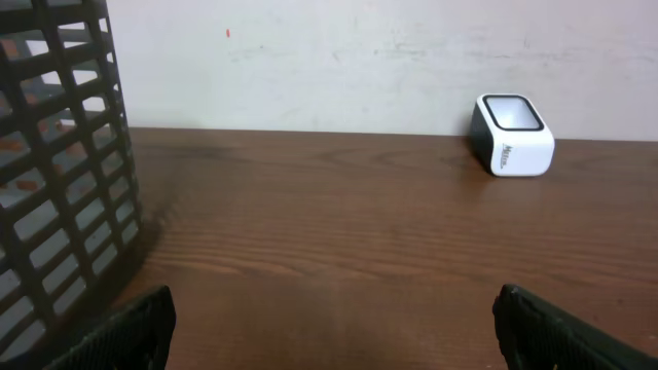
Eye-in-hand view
Question: Along the gripper's forward direction, how far do the fingertips have left to the grey slatted basket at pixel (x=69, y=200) in cm? No need to be exact. Say it as you would aloud.
Answer: Thirteen centimetres

Question: For alignment with the grey slatted basket, would you move the gripper left or right?
Answer: Left

